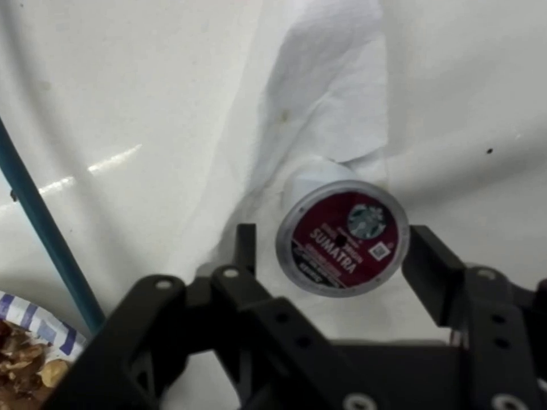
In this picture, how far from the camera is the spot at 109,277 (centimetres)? 21.2 cm
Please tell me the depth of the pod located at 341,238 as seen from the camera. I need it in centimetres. 15.8 cm
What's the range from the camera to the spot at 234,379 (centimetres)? 11.2 cm
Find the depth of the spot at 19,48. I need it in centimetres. 16.9 cm
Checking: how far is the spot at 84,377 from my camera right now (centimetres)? 8.1 cm
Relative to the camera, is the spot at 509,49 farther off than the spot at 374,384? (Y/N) Y
